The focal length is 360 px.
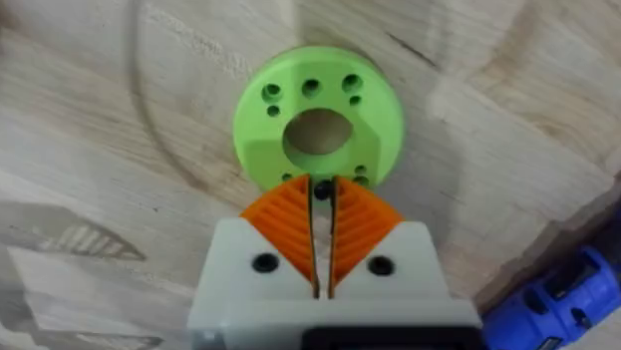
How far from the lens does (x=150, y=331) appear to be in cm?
31.2

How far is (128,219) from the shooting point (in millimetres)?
244

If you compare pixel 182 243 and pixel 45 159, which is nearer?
pixel 45 159

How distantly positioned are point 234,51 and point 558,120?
0.18 meters

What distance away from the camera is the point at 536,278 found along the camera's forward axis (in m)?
0.26

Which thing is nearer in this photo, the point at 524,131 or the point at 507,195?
the point at 524,131

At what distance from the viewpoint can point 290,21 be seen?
17.3 centimetres

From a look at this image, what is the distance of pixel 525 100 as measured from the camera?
194 mm

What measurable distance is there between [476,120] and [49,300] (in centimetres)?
33.7

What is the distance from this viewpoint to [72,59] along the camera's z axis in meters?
0.18

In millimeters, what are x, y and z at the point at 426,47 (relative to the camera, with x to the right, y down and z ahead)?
(57, -63, 179)

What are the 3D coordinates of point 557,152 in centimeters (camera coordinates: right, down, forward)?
(14.4, -1.3, 21.1)

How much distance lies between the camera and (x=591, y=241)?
229 mm

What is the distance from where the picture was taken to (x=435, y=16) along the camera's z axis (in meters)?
0.17

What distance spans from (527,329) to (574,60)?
0.572ft

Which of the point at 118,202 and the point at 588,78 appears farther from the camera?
the point at 118,202

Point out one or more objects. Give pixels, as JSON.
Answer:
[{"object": "small dark screw", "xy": [322, 191]}]

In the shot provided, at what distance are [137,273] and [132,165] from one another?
3.83 inches
